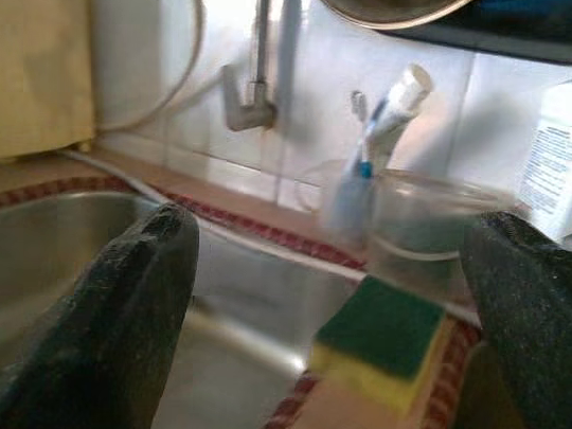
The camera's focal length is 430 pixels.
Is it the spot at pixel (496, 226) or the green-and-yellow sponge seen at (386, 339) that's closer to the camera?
The spot at pixel (496, 226)
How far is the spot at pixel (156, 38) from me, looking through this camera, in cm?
Around 56.9 cm
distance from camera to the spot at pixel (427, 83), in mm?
Around 349 mm
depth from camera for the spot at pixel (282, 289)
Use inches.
Around 18.2 in
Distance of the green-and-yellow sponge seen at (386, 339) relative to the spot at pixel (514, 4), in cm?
Around 27.6 cm
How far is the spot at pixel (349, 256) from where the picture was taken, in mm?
Around 433 mm
